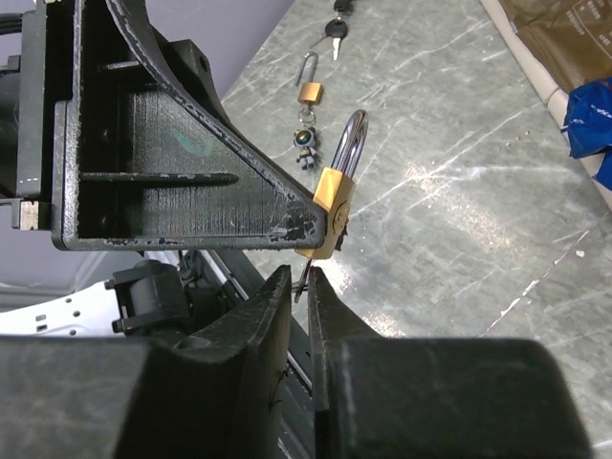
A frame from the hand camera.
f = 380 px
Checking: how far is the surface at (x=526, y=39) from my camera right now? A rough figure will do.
Around 36 centimetres.
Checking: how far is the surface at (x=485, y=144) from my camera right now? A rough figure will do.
Around 39 centimetres.
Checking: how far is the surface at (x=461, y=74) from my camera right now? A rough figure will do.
Around 42 centimetres.
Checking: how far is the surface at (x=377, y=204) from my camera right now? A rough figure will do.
Around 44 centimetres.
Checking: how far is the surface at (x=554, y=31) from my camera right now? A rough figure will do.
Around 35 centimetres.
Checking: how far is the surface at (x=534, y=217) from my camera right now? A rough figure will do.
Around 36 centimetres.
